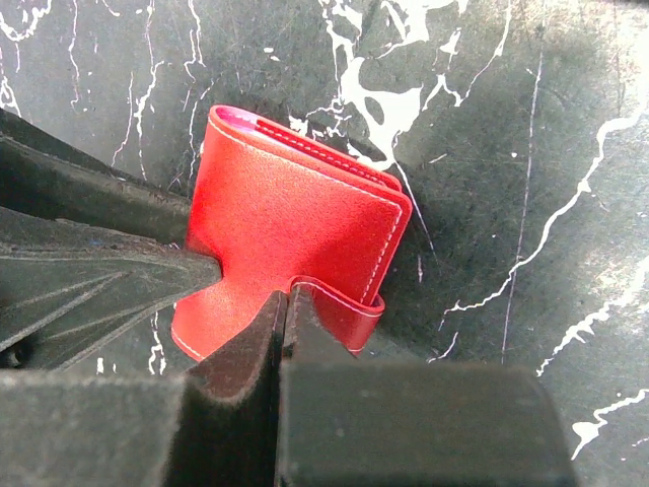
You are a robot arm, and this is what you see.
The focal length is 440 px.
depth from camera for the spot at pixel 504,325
about 147 millimeters
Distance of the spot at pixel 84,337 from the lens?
about 150 millimeters
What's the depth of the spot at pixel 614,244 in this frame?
about 126 millimeters
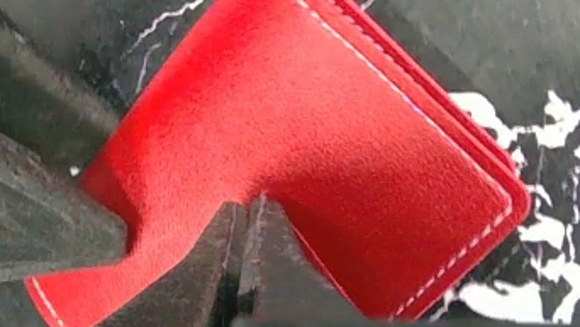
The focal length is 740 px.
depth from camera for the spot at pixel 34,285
about 184 millimeters
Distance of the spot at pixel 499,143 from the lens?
about 147 millimeters
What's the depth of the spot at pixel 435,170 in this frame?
about 137 millimeters
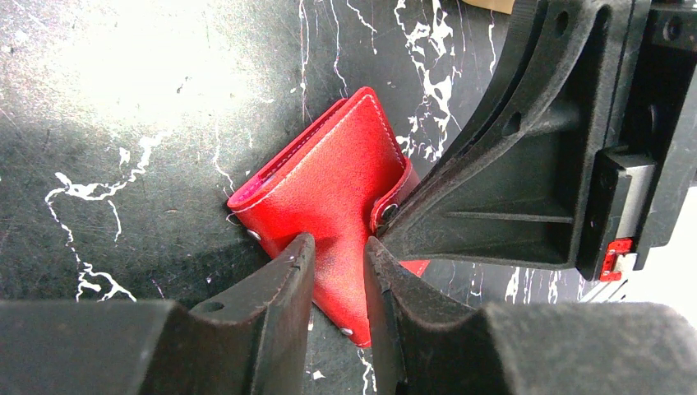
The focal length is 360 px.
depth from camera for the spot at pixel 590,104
about 113 millimeters
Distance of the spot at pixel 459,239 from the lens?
about 158 millimeters
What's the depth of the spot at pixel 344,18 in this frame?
about 162 millimeters
